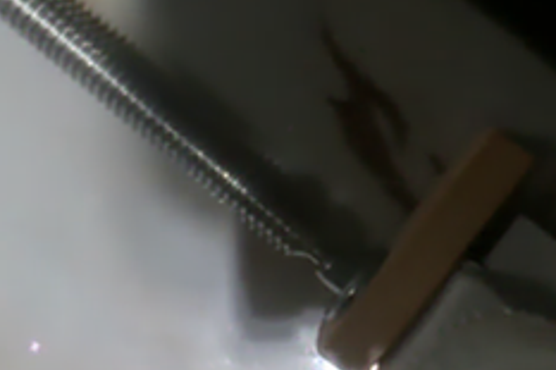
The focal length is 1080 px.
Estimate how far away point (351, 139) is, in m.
0.305
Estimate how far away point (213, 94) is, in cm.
30.5
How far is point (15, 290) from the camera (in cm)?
30.7
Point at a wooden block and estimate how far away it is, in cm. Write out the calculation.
Location: (361, 333)
Edge pixels: (337, 363), (513, 144)
Apparent size = √((513 - 337)² + (363 - 144)²) = 281 px
True size ≈ 7.3 cm
Depth = focal length · true size / apparent size = 1080 · 7.3 / 281 = 28.1 cm
